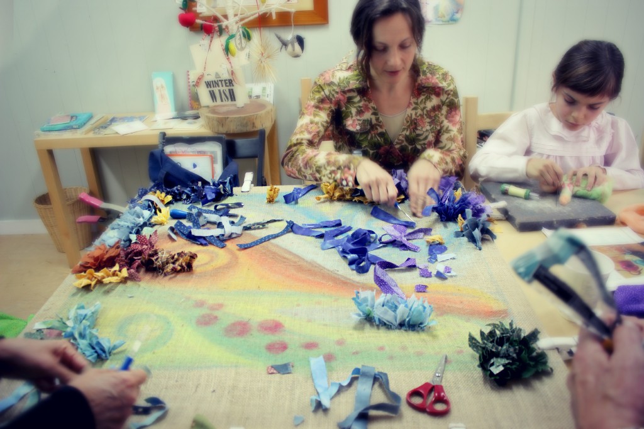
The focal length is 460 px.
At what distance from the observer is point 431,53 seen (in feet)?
7.90

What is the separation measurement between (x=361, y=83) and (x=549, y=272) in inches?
43.0

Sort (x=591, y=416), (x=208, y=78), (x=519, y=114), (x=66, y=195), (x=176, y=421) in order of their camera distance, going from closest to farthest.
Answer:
(x=591, y=416) < (x=176, y=421) < (x=519, y=114) < (x=208, y=78) < (x=66, y=195)

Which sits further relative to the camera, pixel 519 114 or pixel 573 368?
pixel 519 114

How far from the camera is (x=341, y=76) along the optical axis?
1.52 m

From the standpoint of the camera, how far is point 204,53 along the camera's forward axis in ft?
6.63

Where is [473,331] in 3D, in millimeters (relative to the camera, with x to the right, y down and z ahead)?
(261, 203, 786)

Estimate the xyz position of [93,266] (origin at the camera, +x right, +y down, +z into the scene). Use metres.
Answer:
(-0.50, 0.11, 0.99)

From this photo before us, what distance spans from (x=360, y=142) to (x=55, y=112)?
1932mm

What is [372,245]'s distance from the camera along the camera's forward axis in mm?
1078

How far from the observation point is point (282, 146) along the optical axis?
2.63 metres

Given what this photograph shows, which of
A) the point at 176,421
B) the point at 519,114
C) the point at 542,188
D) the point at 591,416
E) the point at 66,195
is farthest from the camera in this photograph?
the point at 66,195

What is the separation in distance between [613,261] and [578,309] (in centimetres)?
50

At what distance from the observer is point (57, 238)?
8.54 feet

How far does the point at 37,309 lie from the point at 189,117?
3.81 feet

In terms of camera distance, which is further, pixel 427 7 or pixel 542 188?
pixel 427 7

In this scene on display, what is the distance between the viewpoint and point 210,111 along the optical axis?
214 centimetres

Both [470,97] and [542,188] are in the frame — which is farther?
[470,97]

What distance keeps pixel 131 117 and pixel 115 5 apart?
58 cm

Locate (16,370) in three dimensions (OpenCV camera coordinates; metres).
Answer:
(-0.40, 0.21, 0.60)

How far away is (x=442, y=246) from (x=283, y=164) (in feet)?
2.07

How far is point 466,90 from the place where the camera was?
2492mm

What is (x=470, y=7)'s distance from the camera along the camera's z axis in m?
2.30
